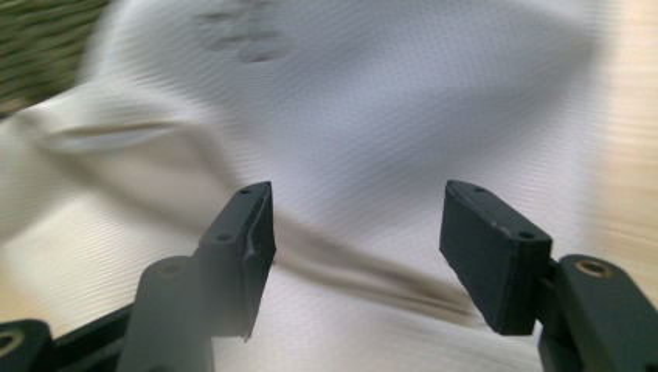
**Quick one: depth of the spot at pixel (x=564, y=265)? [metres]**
0.063 m

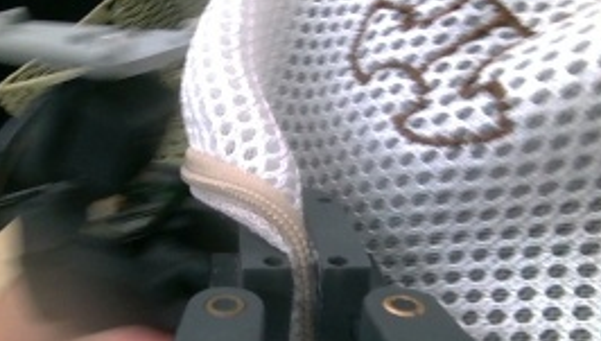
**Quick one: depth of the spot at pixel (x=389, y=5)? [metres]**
0.148 m

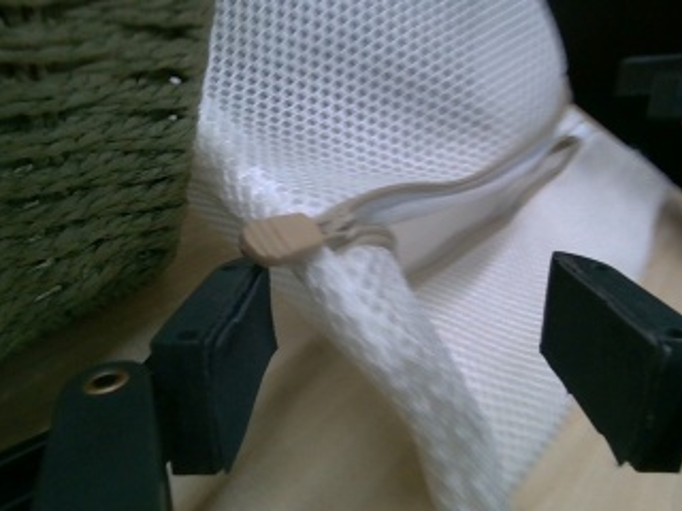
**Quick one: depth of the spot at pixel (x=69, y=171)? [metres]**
0.098 m

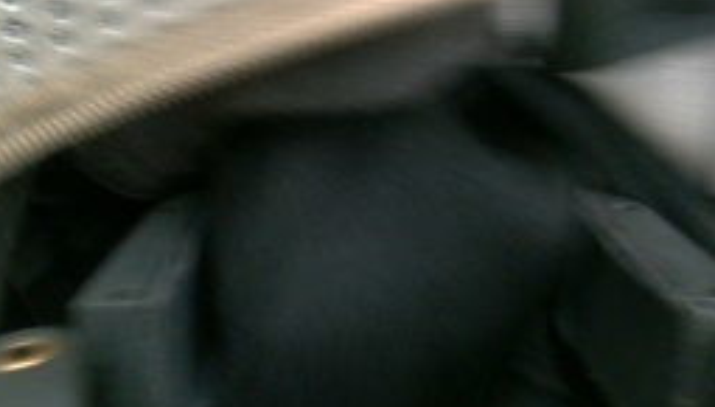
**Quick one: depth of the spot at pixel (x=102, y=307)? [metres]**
0.075 m

